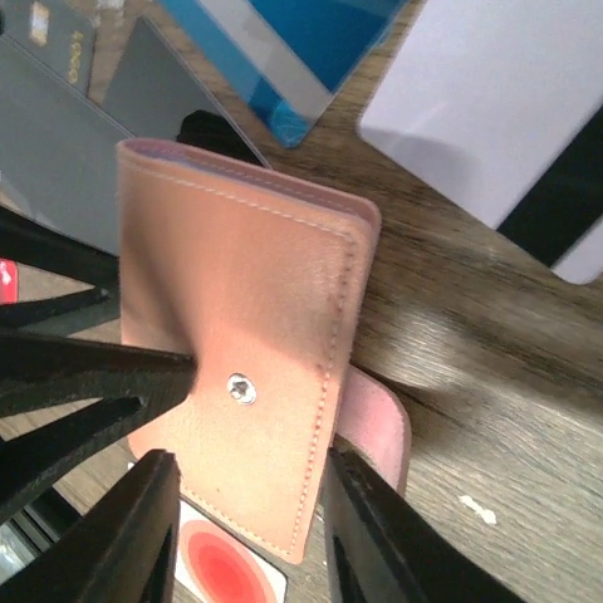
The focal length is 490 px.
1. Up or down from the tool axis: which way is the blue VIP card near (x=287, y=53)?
Up
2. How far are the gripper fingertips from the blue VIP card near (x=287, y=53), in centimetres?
Roughly 9.1 cm
